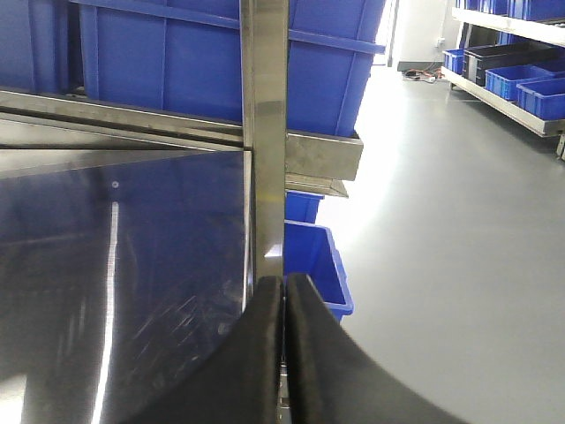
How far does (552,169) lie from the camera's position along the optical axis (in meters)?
2.655

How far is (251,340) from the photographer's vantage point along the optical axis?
8.3 centimetres

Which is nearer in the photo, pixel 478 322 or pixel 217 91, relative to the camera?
pixel 217 91

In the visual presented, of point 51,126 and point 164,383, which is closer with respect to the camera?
point 164,383

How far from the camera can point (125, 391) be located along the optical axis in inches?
10.50

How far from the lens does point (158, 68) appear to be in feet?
2.243

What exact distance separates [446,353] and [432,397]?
175 mm

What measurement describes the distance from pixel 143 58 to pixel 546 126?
9.381 feet

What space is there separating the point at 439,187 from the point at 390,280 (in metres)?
0.955

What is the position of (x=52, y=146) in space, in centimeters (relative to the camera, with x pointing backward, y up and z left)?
(-63.8, 7.6, 33.1)

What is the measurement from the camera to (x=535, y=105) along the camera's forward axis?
2.873 meters

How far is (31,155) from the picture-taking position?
599 mm

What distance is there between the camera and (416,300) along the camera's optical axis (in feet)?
4.985

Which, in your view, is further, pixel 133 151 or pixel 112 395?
pixel 133 151

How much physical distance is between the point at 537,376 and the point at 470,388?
0.688ft

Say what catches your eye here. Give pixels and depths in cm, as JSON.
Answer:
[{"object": "table", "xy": [133, 266], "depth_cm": 38.0}, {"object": "smaller blue bin", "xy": [320, 266], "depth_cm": 122.6}]

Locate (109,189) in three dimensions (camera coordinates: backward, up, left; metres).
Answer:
(-0.511, 0.011, 0.201)

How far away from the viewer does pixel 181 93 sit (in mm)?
700
